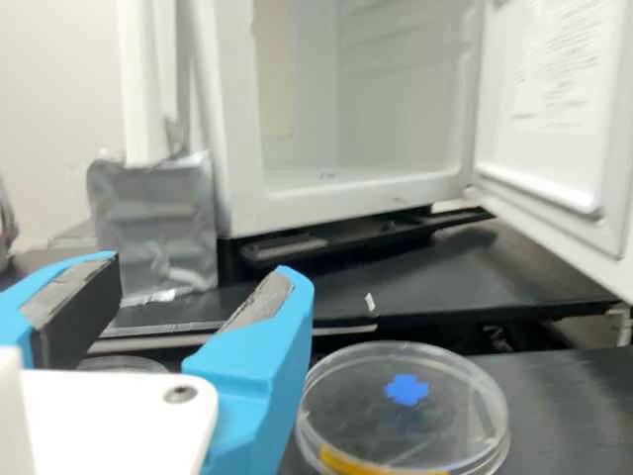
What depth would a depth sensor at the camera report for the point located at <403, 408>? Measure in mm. 207 millimetres
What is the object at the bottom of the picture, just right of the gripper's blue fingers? It is a clear, round, lidded dish that looks like a petri dish.
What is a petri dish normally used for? It is normally used in a lab to grow and observe cells or microbes such as bacteria.
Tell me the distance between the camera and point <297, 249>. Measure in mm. 401 millimetres
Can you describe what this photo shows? A gripper with blue fingers reaches in over a dark work surface. A clear round dish with a blue mark sits in front of it, and behind are a white appliance with its door wide open and a silver-wrapped block standing at its side. The wall at the back left is plain and pale.
